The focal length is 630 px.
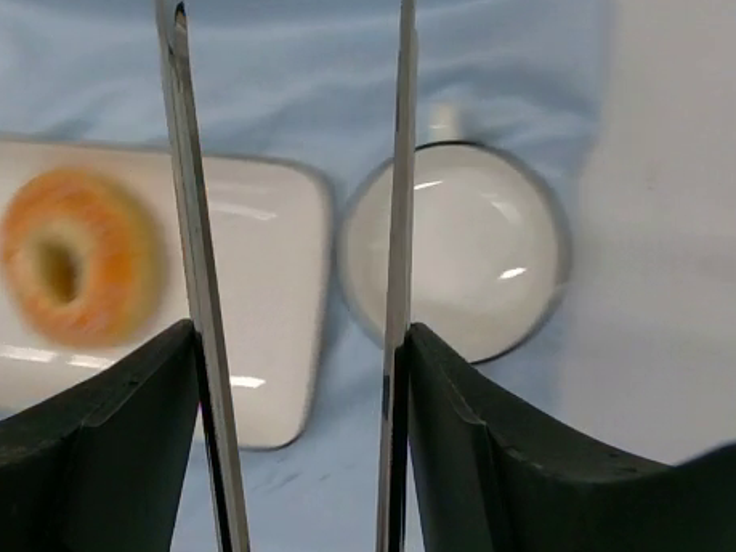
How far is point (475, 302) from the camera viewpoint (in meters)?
0.33

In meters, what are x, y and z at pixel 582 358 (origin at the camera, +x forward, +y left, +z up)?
(0.351, -0.116, -0.045)

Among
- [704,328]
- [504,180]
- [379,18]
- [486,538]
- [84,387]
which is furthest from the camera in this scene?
[704,328]

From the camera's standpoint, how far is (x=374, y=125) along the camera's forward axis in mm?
337

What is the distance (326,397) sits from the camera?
35.1 centimetres

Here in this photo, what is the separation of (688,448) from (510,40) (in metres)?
0.24

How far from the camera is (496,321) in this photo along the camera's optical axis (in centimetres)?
31.7

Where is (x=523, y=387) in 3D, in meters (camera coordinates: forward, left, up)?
(0.342, -0.082, -0.059)

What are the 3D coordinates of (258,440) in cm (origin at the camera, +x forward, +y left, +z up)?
(33.4, 5.8, -8.7)

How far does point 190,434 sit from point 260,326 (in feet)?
0.66

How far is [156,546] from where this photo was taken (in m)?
0.11

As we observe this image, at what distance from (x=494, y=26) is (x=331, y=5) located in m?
0.09

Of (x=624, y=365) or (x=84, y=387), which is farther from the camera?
(x=624, y=365)

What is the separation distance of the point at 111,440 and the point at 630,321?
0.32 m

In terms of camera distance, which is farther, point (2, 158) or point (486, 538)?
point (2, 158)

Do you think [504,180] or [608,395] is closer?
[504,180]

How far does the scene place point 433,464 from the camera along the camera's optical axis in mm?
109

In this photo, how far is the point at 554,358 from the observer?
1.140 feet

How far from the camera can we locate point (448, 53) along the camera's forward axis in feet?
1.07

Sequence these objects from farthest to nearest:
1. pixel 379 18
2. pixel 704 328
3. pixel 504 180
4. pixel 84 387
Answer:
pixel 704 328 > pixel 379 18 > pixel 504 180 > pixel 84 387

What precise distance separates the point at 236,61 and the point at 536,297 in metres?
0.20

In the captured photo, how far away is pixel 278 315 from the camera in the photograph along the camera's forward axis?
0.33 m

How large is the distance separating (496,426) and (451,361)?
0.03 metres
